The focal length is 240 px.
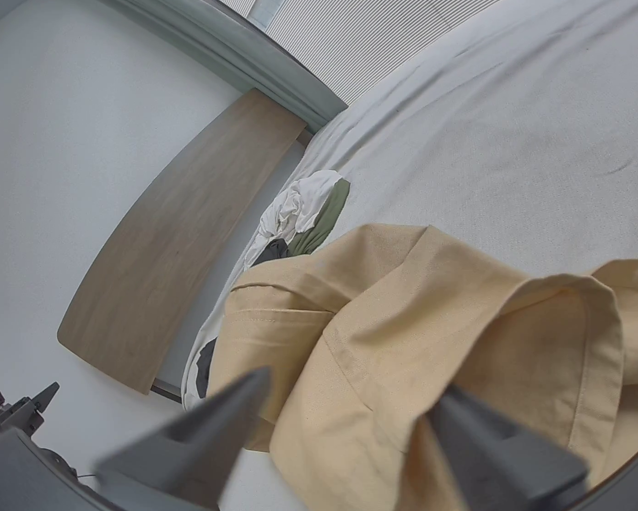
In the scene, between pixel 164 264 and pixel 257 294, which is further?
pixel 164 264

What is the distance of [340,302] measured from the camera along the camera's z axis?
15.9cm

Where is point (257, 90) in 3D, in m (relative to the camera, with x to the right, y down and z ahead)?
(-0.365, -0.931, 1.165)

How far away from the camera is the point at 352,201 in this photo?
41.9 centimetres

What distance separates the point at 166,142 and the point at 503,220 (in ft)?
4.108

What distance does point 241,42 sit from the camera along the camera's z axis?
0.896m

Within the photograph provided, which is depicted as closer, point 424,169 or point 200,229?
point 424,169

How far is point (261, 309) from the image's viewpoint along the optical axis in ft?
0.493

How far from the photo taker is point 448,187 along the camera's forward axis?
0.234m

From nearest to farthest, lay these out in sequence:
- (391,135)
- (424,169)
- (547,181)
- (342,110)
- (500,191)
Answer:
(547,181) < (500,191) < (424,169) < (391,135) < (342,110)

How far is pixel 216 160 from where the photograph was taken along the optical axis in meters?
0.980

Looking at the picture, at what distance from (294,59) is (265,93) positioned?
0.243 meters

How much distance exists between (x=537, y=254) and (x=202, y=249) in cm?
97.3

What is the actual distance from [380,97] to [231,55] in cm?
89.8

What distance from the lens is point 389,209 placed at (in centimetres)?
31.1

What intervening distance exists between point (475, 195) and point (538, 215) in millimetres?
72

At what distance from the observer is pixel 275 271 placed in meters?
0.168

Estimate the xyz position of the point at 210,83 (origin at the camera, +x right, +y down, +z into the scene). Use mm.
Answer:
(-637, -966, 1102)

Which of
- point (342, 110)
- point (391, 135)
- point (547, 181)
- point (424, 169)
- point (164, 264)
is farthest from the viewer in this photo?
point (342, 110)

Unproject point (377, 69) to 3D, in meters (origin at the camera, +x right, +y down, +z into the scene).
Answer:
(0.273, -0.909, 0.944)

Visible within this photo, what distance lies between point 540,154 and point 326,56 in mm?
1252

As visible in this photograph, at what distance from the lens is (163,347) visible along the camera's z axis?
0.738m

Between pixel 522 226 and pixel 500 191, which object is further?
pixel 500 191
